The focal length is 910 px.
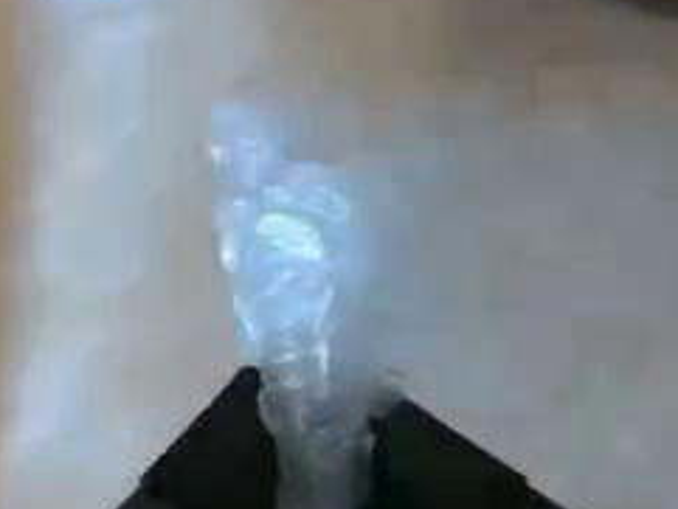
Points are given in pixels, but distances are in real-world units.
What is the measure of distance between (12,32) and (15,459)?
4.74 inches

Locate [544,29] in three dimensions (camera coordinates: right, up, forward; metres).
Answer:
(0.050, 0.056, 0.233)

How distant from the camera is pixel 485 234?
0.779 ft

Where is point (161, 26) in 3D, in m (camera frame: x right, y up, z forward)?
(-0.048, 0.061, 0.239)

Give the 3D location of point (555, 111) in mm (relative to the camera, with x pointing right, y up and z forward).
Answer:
(53, 36, 234)

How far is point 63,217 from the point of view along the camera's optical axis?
24.4cm

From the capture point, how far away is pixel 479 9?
0.768 ft

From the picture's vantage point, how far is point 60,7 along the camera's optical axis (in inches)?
9.45

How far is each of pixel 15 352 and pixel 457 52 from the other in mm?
144

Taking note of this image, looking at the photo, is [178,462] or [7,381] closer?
[178,462]

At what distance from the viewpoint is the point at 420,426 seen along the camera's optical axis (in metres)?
0.089

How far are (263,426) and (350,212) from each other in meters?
0.155

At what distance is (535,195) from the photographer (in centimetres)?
23.6

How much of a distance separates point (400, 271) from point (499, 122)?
0.045m

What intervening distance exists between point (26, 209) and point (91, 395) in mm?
55

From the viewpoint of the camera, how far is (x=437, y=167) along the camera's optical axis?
237 millimetres

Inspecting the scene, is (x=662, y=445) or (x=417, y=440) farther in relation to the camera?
(x=662, y=445)

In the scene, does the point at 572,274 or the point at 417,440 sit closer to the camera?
the point at 417,440

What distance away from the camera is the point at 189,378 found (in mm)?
245

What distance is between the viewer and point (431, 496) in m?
0.073

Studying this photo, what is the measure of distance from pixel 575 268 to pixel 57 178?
0.138 meters
